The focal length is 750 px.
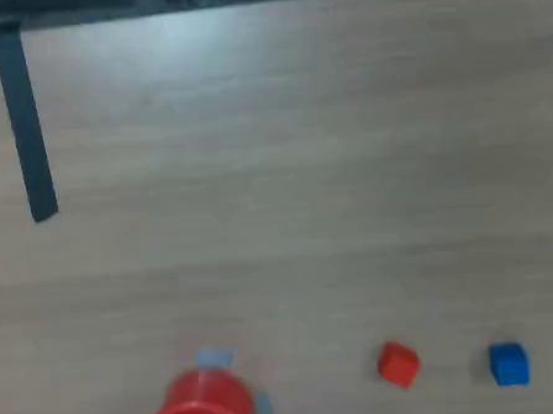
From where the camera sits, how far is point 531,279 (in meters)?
0.637

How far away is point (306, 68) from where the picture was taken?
23.30 inches

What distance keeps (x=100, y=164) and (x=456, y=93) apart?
0.291 meters

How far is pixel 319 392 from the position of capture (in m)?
0.672

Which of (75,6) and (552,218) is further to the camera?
(75,6)

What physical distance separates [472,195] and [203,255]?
228mm

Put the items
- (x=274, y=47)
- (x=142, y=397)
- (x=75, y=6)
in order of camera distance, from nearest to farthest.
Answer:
(x=274, y=47), (x=142, y=397), (x=75, y=6)

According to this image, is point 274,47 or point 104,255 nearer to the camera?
point 274,47

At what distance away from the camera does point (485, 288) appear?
2.101ft

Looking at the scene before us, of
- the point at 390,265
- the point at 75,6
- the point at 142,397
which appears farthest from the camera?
the point at 75,6

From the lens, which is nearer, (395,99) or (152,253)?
(395,99)

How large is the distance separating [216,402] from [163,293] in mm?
104

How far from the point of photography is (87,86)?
1.968ft

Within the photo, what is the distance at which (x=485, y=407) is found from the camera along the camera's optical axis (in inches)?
26.44

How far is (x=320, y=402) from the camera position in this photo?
2.213ft

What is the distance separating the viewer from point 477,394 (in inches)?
26.30

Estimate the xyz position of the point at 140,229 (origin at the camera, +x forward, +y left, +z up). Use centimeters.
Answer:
(63.3, 11.5, -1.9)

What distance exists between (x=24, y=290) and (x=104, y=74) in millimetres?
203

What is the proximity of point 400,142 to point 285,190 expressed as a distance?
10.0 centimetres

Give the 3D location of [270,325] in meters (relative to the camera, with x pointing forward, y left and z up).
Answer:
(0.655, 0.005, -0.103)

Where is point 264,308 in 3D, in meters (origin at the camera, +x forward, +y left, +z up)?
(0.651, 0.010, -0.088)

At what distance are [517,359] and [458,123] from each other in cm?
20.0

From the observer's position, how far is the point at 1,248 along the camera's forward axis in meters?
0.641
